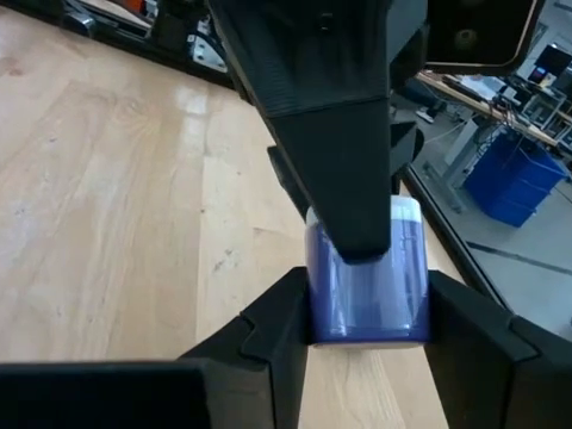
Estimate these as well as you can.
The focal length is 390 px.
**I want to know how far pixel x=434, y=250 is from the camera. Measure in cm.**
About 45.7 centimeters

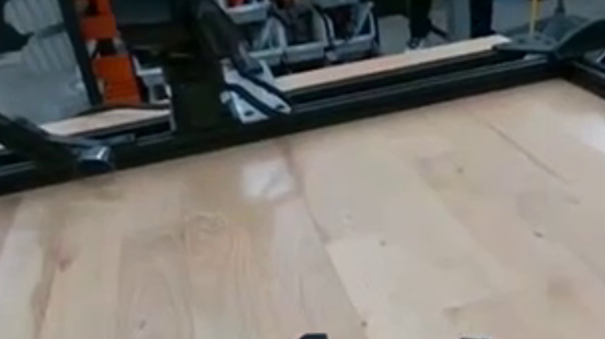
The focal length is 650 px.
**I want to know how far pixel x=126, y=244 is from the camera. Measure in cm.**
About 48.0 centimeters

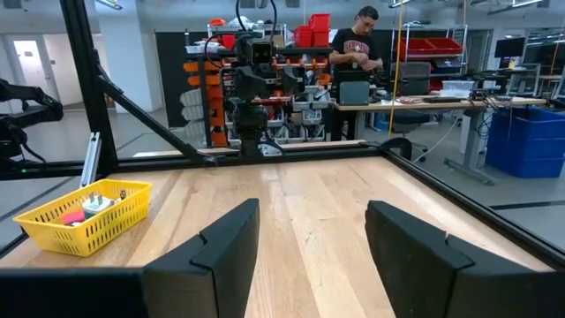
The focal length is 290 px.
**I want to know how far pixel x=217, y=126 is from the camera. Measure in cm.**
About 276.6 centimeters

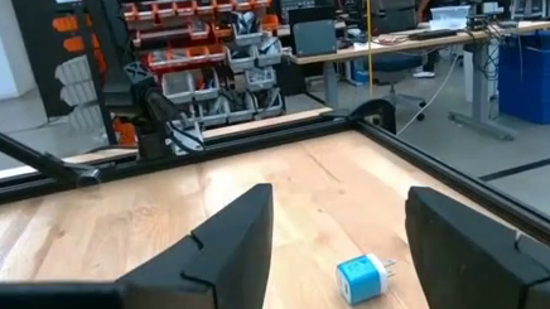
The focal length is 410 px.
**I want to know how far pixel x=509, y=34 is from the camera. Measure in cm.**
About 253.5 centimeters

